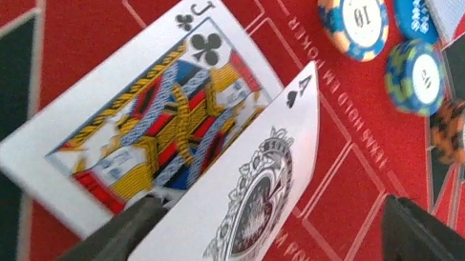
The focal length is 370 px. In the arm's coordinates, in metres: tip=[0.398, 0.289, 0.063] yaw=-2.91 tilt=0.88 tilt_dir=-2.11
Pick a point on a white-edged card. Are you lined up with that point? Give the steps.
White-edged card: pixel (149, 119)
Spot straight below the gripper: (196, 200)
Error right in the picture ~ -0.018 m
Error up in the picture ~ 0.027 m
Picture right, in the arm's axes = (cos(yaw), sin(yaw)) = (cos(-2.91), sin(-2.91)) = (-0.973, -0.230)
Picture up, in the arm's axes = (-sin(yaw), cos(yaw)) = (0.230, -0.973)
Move = error right * picture right + error up * picture up = -0.018 * (-0.973, -0.230) + 0.027 * (0.230, -0.973) = (0.024, -0.022) m
Target = tip + move = (0.398, 0.289) + (0.024, -0.022) = (0.422, 0.267) m
Distance to move = sqrt(0.024**2 + (-0.022)**2) = 0.033 m
Lined up (within 0.02 m)? 0.033 >= 0.02, so no
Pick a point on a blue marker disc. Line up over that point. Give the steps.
Blue marker disc: pixel (412, 14)
Spot straight below the gripper: (196, 200)
Error right in the picture ~ 0.133 m
Error up in the picture ~ 0.093 m
Picture right, in the arm's axes = (cos(yaw), sin(yaw)) = (cos(-2.91), sin(-2.91)) = (-0.973, -0.230)
Picture up, in the arm's axes = (-sin(yaw), cos(yaw)) = (0.230, -0.973)
Move = error right * picture right + error up * picture up = 0.133 * (-0.973, -0.230) + 0.093 * (0.230, -0.973) = (-0.108, -0.121) m
Target = tip + move = (0.398, 0.289) + (-0.108, -0.121) = (0.290, 0.168) m
Distance to move = sqrt((-0.108)**2 + (-0.121)**2) = 0.162 m
Already lined up (within 0.02 m)? 0.162 >= 0.02, so no
